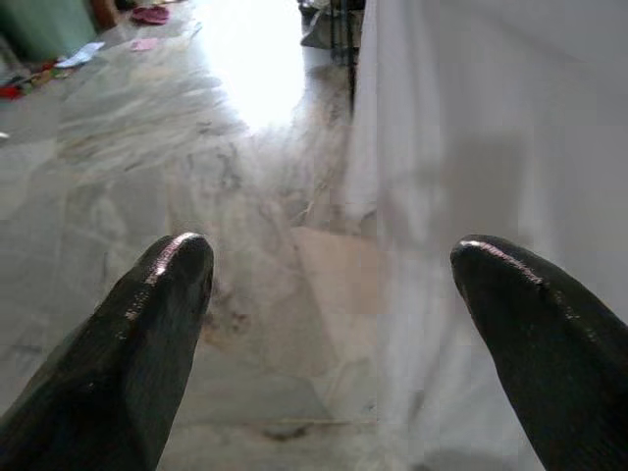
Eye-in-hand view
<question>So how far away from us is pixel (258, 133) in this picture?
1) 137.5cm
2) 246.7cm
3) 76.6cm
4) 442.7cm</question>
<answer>1</answer>
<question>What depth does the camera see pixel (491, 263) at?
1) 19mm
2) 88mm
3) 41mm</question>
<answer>2</answer>
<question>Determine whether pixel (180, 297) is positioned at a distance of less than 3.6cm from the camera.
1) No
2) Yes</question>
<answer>1</answer>
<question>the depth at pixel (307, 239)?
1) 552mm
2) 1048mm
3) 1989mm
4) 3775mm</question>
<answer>2</answer>
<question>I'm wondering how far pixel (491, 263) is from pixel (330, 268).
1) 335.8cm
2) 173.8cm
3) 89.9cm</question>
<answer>3</answer>
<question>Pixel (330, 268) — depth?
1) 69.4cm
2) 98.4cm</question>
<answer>2</answer>
